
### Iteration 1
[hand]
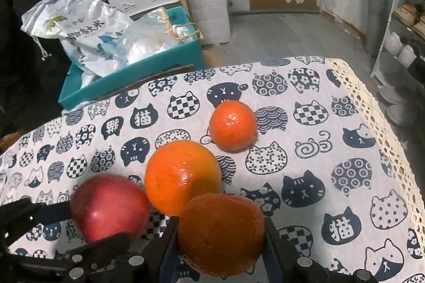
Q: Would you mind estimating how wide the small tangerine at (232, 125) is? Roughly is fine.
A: 0.05 metres.
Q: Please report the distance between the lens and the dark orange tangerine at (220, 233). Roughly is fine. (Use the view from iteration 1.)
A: 0.09 metres.

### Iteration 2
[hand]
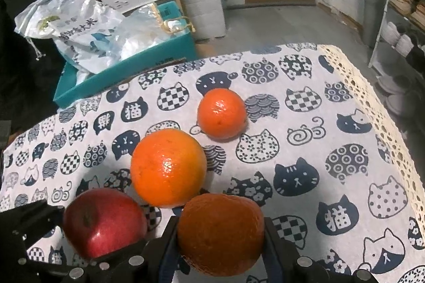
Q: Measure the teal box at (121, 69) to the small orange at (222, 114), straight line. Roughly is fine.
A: 0.31 metres.
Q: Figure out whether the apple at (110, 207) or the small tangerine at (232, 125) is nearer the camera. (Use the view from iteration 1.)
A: The apple.
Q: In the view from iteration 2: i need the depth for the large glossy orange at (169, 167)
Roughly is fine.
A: 0.15 metres.
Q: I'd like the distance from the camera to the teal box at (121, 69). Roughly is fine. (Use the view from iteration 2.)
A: 0.35 metres.
